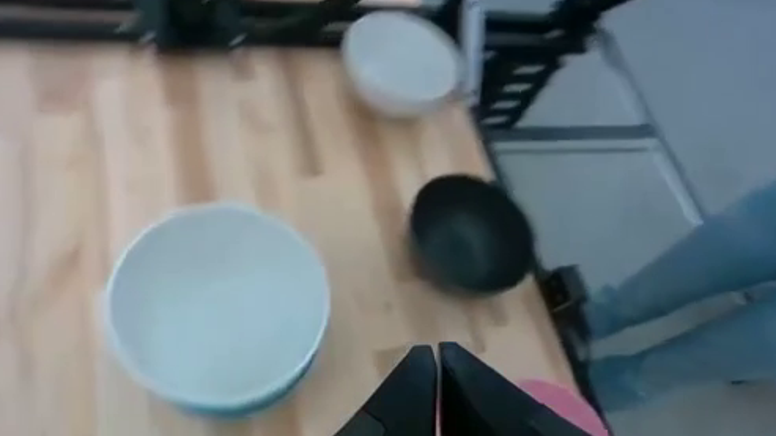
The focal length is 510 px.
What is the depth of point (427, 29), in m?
0.686
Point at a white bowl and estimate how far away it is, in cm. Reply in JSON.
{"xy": [218, 282], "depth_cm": 39.7}
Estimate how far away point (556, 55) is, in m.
0.860
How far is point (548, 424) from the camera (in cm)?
6.9
